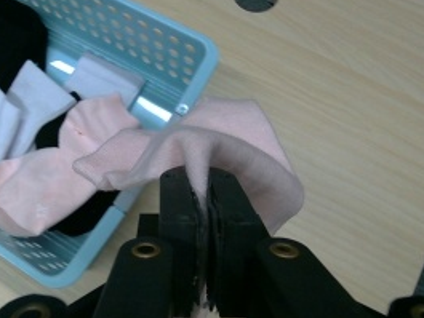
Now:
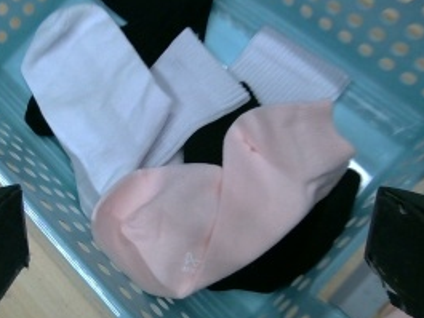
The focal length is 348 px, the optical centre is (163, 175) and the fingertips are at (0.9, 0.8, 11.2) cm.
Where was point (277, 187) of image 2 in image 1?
[95, 153]
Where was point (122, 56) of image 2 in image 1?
out of view
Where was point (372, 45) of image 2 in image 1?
[146, 56]
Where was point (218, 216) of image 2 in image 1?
[57, 177]
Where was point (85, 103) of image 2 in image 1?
out of view
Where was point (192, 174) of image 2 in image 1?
[39, 156]
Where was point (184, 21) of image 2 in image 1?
[26, 55]
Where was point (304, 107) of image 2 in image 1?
[102, 99]
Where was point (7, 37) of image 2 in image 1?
out of view
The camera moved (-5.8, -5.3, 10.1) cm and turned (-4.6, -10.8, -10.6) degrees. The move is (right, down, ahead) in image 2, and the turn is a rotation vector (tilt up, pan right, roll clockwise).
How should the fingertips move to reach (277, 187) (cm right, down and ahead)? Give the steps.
Same point in image 1: (95, 153)
Lens distortion: small
Without the rotation = (95, 153) rotated by (4.6, 10.8, 10.6) degrees = (169, 119)
Disparity in x = 169 - 277 = -108 px
Pixels from centre = 169 - 163 = 6 px
Depth = (focal length * move right - pixels from centre * move ahead) / disparity = (348 * (-5.8) - 6 * 10.1) / (-108) = (-2018.4 - 60.6) / (-108) = -2079 / (-108) = 19.2 cm
Right of the camera = (x - centre x) * depth / focal length = (277 - 163) * 19.2 / 348 = 6.3 cm
Down from the camera = (y - centre y) * depth / focal length = (187 - 175) * 19.2 / 348 = 0.7 cm
Offset = (right, down, depth) - fingertips = (6.3, 0.7, 19.2) - (0.9, 0.8, 11.2) = (5.4, -0.1, 8.0) cm
Between the fingers? no
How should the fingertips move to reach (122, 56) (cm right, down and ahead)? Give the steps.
Same point in image 1: out of view, so can't triangulate
Depth by eye ~ 24.3 cm
Right of the camera = (x - centre x) * depth / focal length = (122 - 163) * 24.3 / 348 = -2.9 cm
Down from the camera = (y - centre y) * depth / focal length = (56 - 175) * 24.3 / 348 = -8.3 cm
Offset = (right, down, depth) - fingertips = (-2.9, -8.3, 24.3) - (0.9, 0.8, 11.2) = (-3.8, -9.1, 13.1) cm
Between the fingers? no
